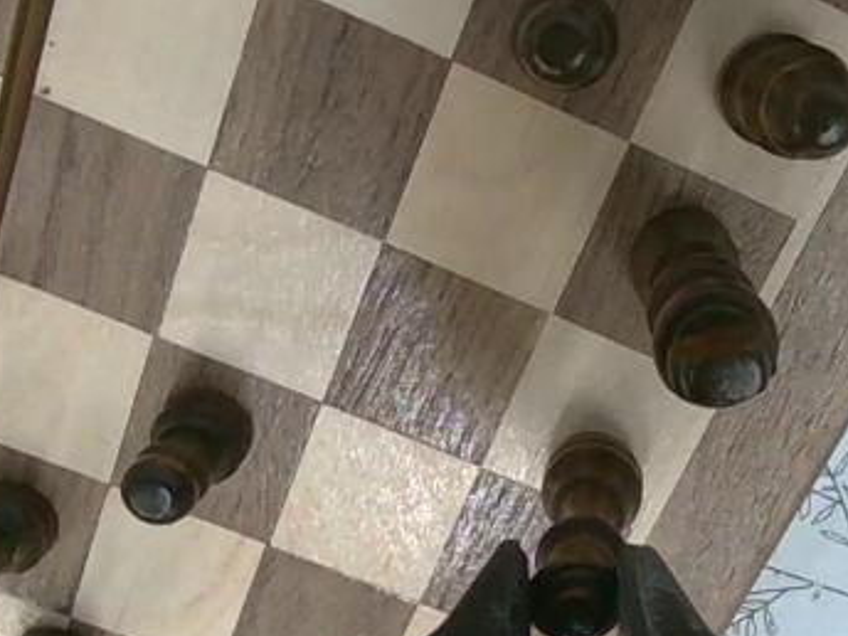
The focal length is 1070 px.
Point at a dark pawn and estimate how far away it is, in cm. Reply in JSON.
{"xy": [787, 85], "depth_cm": 13.0}
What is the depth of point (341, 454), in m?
0.188
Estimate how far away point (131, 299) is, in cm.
17.7
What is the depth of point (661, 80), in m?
0.163
